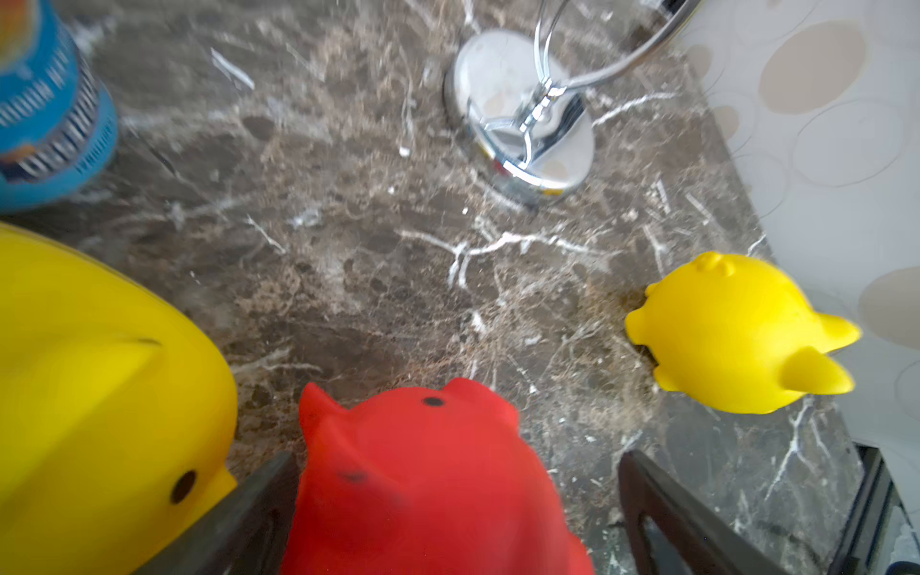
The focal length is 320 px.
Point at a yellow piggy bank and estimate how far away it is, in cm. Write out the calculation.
Pixel: (739, 340)
Opposite edges: (718, 409), (771, 266)
Apparent size = sqrt((771 - 718)^2 + (409 - 266)^2) = 153 px
True size: about 10.3 cm
Depth = focal length * true size / apparent size = 320 * 10.3 / 153 = 21.5 cm
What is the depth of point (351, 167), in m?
0.203
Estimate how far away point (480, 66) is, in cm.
25.1
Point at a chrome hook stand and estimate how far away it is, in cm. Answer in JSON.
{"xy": [512, 97], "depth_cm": 25.8}
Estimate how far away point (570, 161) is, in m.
0.273
